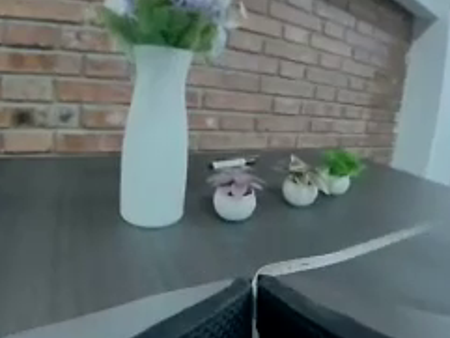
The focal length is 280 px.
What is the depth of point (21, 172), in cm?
45.3
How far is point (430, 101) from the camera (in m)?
1.194
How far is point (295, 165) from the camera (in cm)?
46.5
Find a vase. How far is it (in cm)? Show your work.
Location: (157, 133)
Endpoints: (124, 135), (188, 138)
Size in the image = √((188 - 124)² + (138 - 135)²) = 64 px
Actual size ≈ 8.2 cm
Depth = focal length × actual size / size in the image = 280 × 8.2 / 64 = 35.9 cm
